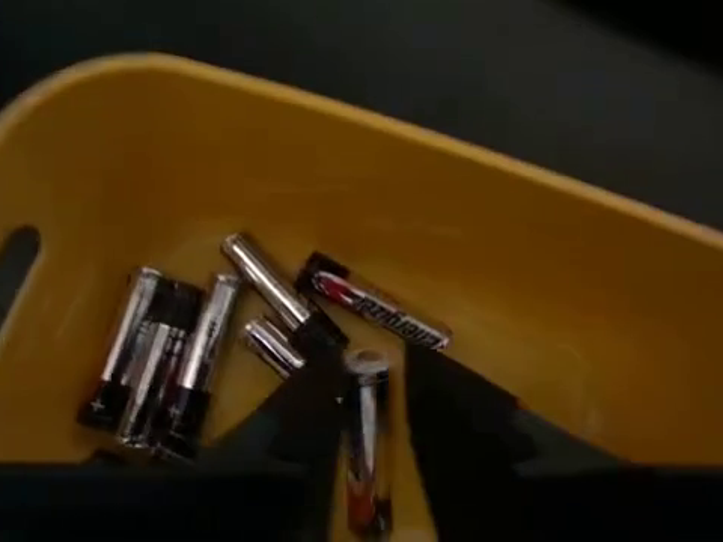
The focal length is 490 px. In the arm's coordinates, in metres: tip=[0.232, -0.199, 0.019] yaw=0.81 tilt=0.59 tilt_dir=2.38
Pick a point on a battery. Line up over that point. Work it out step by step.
Battery: pixel (365, 438)
Spot straight below the gripper: (359, 362)
Offset right in the image ≈ 0.001 m
Offset up in the image ≈ -0.020 m
Image right, in the arm's axes = (cos(yaw), sin(yaw)) = (cos(0.81), sin(0.81)) = (0.689, 0.724)
Image up, in the arm's axes = (-sin(yaw), cos(yaw)) = (-0.724, 0.689)
Move = offset right × image right + offset up × image up = 0.001 × (0.689, 0.724) + (-0.020) × (-0.724, 0.689) = (0.015, -0.013) m
New position = tip + move = (0.232, -0.199) + (0.015, -0.013) = (0.247, -0.212) m
Length of the move = √(0.015² + (-0.013)²) = 0.01985 m
Already lined up (within 0.02 m)? 0.01985 < 0.02, so yes
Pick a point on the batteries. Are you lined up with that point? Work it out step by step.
Batteries: pixel (169, 359)
Spot straight below the gripper: (359, 362)
Offset right in the image ≈ -0.052 m
Offset up in the image ≈ 0.001 m
Image right, in the arm's axes = (cos(yaw), sin(yaw)) = (cos(0.81), sin(0.81)) = (0.689, 0.724)
Image up, in the arm's axes = (-sin(yaw), cos(yaw)) = (-0.724, 0.689)
Move = offset right × image right + offset up × image up = -0.052 × (0.689, 0.724) + 0.001 × (-0.724, 0.689) = (-0.037, -0.037) m
New position = tip + move = (0.232, -0.199) + (-0.037, -0.037) = (0.195, -0.236) m
Length of the move = √((-0.037)² + (-0.037)²) = 0.052 m
Lined up (within 0.02 m)? 0.052 ≥ 0.02, so no
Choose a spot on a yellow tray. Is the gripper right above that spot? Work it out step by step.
Yellow tray: pixel (558, 271)
Spot straight below the gripper: (359, 362)
Offset right in the image ≈ 0.045 m
Offset up in the image ≈ 0.019 m
Image right, in the arm's axes = (cos(yaw), sin(yaw)) = (cos(0.81), sin(0.81)) = (0.689, 0.724)
Image up, in the arm's axes = (-sin(yaw), cos(yaw)) = (-0.724, 0.689)
Move = offset right × image right + offset up × image up = 0.045 × (0.689, 0.724) + 0.019 × (-0.724, 0.689) = (0.017, 0.046) m
New position = tip + move = (0.232, -0.199) + (0.017, 0.046) = (0.249, -0.153) m
Length of the move = √(0.017² + 0.046²) = 0.049 m
Lined up (within 0.02 m)? 0.049 ≥ 0.02, so no
